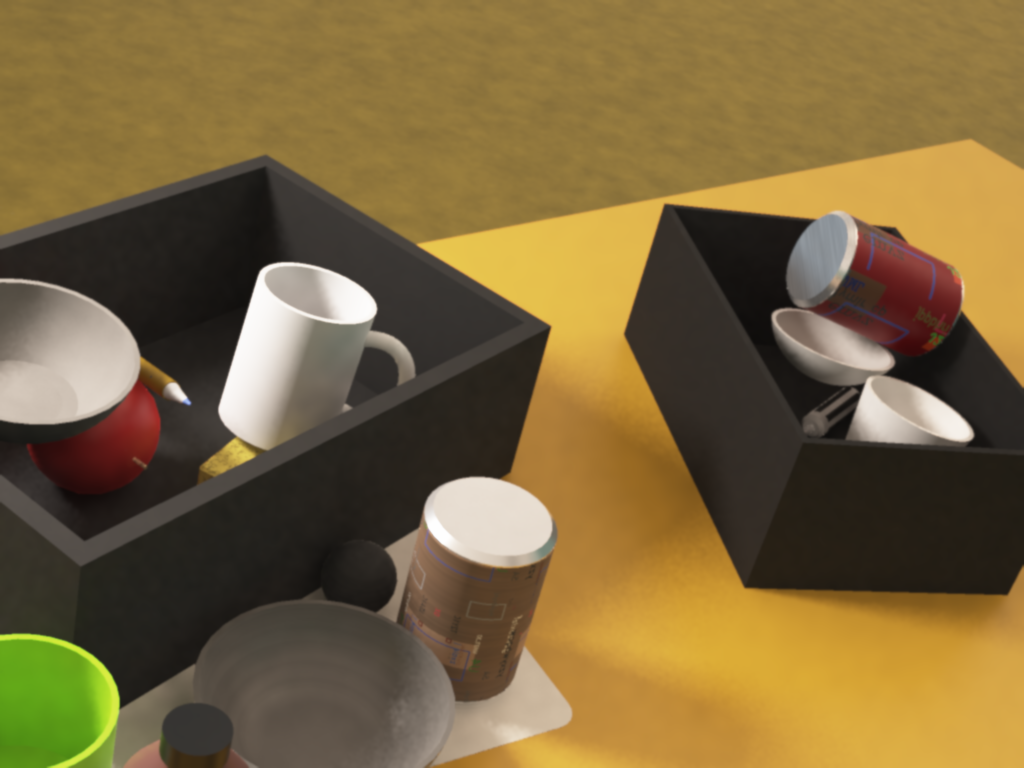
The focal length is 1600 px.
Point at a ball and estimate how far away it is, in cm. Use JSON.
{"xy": [359, 575], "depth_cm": 91.0}
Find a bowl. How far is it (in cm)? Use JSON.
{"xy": [326, 688], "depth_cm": 87.8}
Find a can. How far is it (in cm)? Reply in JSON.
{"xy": [477, 581], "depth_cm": 84.3}
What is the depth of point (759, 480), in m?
1.032
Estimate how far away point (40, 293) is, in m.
0.932
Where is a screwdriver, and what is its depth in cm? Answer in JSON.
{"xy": [831, 412], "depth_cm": 120.7}
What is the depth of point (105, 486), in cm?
94.5
